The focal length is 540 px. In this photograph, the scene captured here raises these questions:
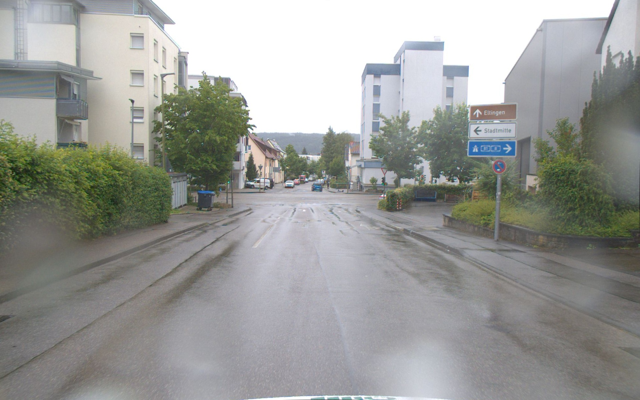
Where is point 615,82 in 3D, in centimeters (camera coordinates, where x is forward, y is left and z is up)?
(1564, -844, 316)

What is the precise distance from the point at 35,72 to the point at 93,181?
79.3ft

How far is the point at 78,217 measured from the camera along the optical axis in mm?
13755

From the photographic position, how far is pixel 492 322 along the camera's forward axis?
671 inches

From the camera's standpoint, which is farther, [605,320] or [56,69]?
[56,69]

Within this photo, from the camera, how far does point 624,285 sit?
29.8 feet

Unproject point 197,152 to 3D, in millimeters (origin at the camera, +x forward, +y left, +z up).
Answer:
(42579, 10116, 3304)

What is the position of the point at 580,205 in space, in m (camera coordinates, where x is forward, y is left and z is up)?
(14.33, -6.80, -0.21)

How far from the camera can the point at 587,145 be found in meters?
16.3

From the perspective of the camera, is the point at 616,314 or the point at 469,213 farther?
the point at 469,213

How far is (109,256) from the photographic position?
461 inches

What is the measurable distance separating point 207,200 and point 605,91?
27002 millimetres

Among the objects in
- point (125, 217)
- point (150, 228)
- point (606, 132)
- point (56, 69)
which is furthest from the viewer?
point (56, 69)

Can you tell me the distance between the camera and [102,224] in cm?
1554

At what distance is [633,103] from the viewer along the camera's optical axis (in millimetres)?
15409

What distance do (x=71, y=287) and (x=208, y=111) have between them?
34845 millimetres

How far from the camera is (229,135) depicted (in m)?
41.9

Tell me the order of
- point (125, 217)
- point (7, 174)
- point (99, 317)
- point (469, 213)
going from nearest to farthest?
1. point (99, 317)
2. point (7, 174)
3. point (125, 217)
4. point (469, 213)

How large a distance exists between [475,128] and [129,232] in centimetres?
1169

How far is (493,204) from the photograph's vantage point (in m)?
20.3

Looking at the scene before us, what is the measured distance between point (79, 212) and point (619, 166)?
1500 cm

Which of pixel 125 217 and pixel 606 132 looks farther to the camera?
pixel 125 217

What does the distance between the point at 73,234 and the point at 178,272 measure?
4796 millimetres
